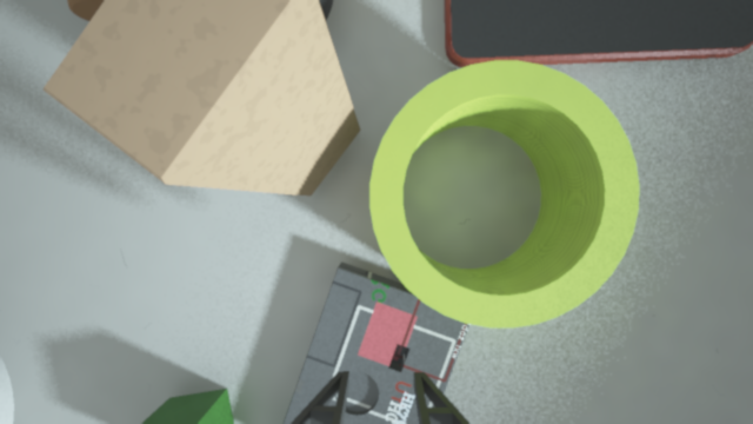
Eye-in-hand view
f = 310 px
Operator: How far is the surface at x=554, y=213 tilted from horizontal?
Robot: 90 deg
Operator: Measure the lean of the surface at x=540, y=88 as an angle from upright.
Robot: 90 deg
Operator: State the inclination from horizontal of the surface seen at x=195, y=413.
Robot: 90 deg
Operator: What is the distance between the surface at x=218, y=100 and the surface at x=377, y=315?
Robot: 4.9 inches
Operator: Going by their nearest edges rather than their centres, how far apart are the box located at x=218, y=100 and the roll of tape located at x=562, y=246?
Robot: 0.7 inches
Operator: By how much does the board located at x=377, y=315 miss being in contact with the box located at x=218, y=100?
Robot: 1.5 inches
